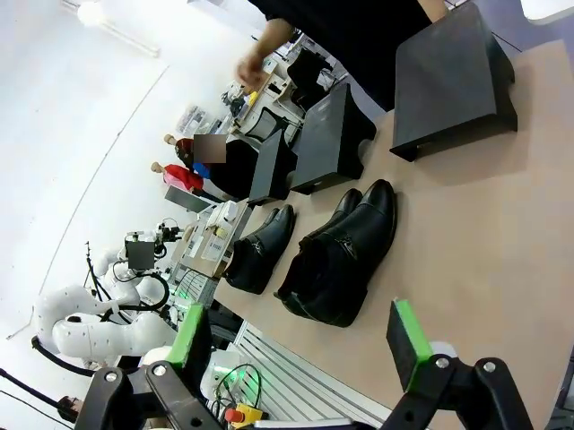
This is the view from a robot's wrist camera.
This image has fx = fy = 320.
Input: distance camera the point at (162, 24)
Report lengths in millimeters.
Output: About 4053 mm.
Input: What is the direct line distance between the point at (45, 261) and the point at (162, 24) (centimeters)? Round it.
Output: Around 400 cm, point to point.
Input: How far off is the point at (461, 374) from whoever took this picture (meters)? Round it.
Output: It's about 0.10 m away.
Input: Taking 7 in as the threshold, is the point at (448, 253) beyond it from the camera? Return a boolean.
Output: True
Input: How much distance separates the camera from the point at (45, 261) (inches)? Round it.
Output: Somewhere near 153 in.
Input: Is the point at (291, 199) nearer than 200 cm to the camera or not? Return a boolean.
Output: True
